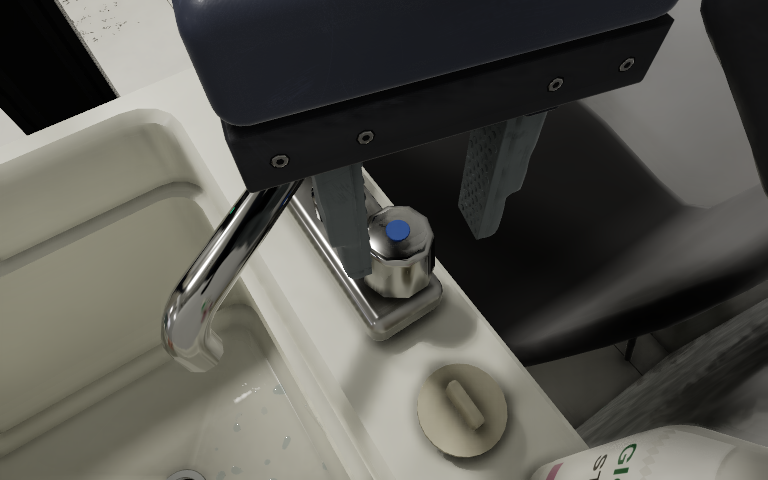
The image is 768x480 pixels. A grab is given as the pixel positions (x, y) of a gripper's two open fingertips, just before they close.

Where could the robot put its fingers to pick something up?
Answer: [[407, 372], [517, 454]]

